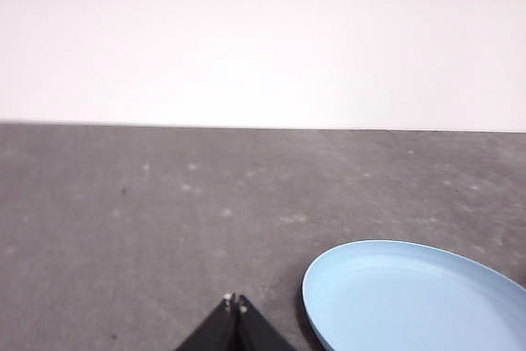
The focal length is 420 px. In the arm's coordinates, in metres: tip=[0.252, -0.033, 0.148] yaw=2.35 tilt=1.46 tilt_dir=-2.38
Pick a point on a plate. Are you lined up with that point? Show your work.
Plate: at (419, 330)
Going straight down, the gripper lands: below the picture
Gap right in the picture ≈ 0.157 m
Gap up in the picture ≈ 0.155 m
Picture right, in the arm's axes = (cos(yaw), sin(yaw)) = (cos(2.35), sin(2.35)) = (-0.703, 0.711)
Picture up, in the arm's axes = (-sin(yaw), cos(yaw)) = (-0.711, -0.703)
Move = gap right * picture right + gap up * picture up = 0.157 * (-0.703, 0.711) + 0.155 * (-0.711, -0.703) = (-0.221, 0.003) m
New position = tip + move = (0.252, -0.033) + (-0.221, 0.003) = (0.031, -0.030) m
Length of the move = sqrt((-0.221)^2 + 0.003^2) = 0.221 m
Lined up (within 0.02 m)? 0.221 >= 0.02, so no
